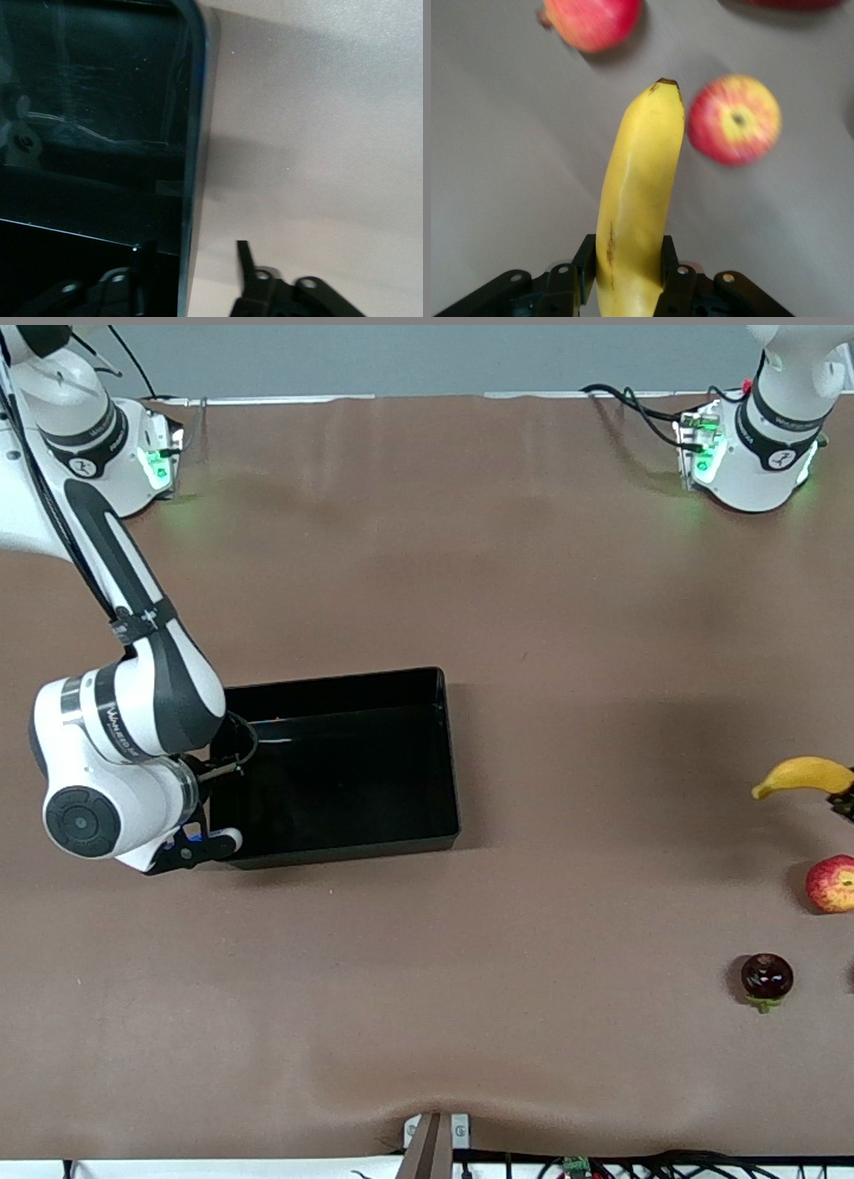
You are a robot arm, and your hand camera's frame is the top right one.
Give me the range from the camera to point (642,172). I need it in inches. Roughly 5.2 inches from the viewpoint.
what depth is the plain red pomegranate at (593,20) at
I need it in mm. Looks like 188 millimeters.
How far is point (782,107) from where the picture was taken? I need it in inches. About 9.6 inches from the camera.
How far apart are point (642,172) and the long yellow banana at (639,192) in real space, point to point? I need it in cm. Roughly 1.0 centimeters in a straight line.
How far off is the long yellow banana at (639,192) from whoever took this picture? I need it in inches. 5.2 inches from the camera.
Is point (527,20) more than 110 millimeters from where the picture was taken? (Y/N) Y.
